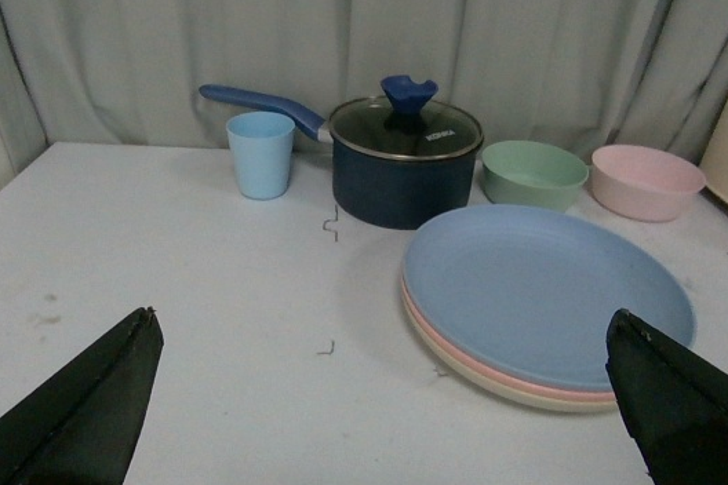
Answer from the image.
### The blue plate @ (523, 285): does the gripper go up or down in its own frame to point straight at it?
Go down.

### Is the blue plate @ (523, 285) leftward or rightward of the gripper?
That's right.

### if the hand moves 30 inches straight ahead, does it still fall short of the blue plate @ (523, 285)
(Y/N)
N

